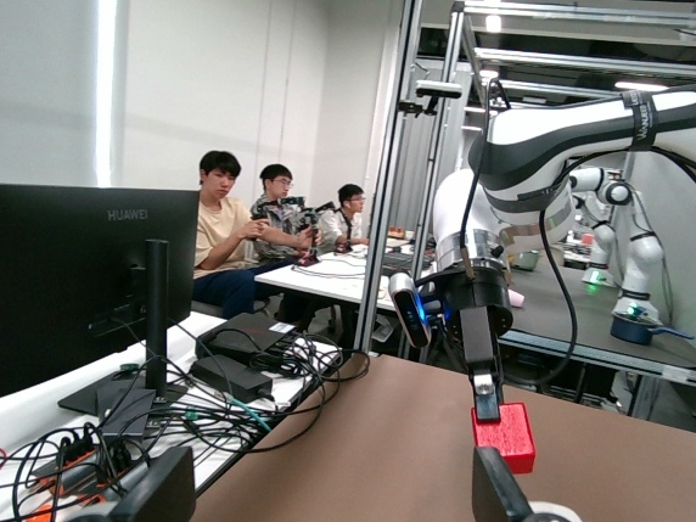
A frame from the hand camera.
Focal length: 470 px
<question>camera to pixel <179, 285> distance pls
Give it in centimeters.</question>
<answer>115.1 centimeters</answer>
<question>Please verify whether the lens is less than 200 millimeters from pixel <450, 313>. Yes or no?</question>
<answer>no</answer>
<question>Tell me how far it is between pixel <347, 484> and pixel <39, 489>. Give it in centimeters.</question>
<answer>45.3 centimeters</answer>
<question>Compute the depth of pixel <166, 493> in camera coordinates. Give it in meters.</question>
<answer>0.127 meters</answer>
